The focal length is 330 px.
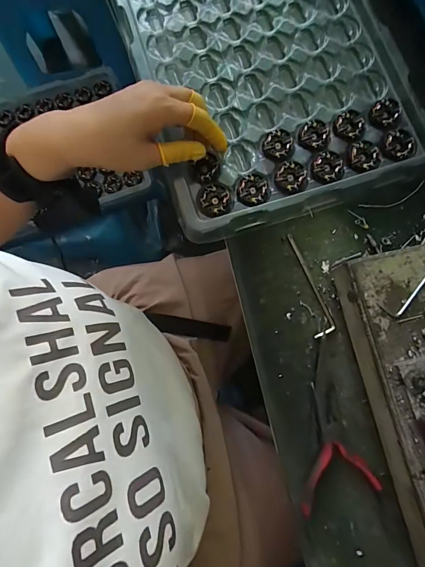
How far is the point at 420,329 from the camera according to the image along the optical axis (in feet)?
0.877

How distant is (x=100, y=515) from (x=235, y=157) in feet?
0.998

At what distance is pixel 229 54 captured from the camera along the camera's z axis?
1.138 feet

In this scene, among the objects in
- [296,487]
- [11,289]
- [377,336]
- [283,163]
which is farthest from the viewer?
[283,163]

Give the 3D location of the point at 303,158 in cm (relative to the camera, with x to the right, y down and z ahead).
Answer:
(9.3, -12.8, 32.9)

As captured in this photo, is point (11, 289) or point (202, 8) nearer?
point (11, 289)

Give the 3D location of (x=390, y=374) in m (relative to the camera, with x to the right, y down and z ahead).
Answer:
(0.140, 0.070, 0.264)

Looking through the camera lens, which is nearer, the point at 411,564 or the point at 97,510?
the point at 97,510

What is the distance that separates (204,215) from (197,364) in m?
0.229

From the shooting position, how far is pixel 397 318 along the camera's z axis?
0.269 meters

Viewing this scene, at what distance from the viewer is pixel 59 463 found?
0.640 ft

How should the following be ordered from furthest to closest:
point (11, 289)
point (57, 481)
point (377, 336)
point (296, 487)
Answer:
point (296, 487) → point (377, 336) → point (11, 289) → point (57, 481)

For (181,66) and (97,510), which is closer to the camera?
(97,510)

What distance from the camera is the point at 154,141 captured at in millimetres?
286

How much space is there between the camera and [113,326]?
259mm

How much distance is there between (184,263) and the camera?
559 mm

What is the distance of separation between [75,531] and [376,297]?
0.252 meters

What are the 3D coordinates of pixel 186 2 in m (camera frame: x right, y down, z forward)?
(-0.029, -0.321, 0.360)

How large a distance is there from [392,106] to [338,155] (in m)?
0.079

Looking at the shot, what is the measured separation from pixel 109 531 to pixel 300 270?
245mm

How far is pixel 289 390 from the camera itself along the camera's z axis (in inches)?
12.34

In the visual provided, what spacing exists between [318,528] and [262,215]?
276mm

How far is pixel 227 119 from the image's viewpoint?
34.5cm
